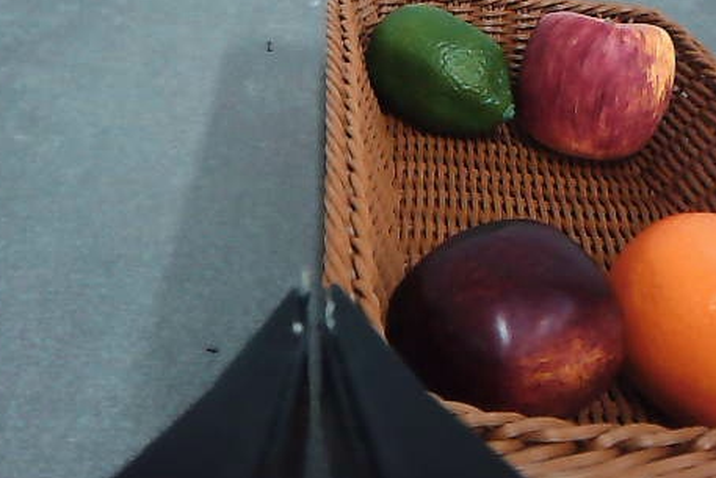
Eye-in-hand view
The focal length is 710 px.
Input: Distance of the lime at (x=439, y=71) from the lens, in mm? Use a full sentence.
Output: The depth of the lime at (x=439, y=71) is 344 mm.
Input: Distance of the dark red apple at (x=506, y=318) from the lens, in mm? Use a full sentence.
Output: The depth of the dark red apple at (x=506, y=318) is 195 mm.
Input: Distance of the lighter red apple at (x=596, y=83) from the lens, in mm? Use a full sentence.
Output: The depth of the lighter red apple at (x=596, y=83) is 326 mm.
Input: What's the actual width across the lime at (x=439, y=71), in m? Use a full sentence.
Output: The width across the lime at (x=439, y=71) works out to 0.058 m.
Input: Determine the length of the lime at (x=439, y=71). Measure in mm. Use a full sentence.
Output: The maximum extent of the lime at (x=439, y=71) is roughly 82 mm.
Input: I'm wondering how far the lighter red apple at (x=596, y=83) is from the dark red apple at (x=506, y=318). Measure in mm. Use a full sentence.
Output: The direct distance between the dark red apple at (x=506, y=318) and the lighter red apple at (x=596, y=83) works out to 168 mm.
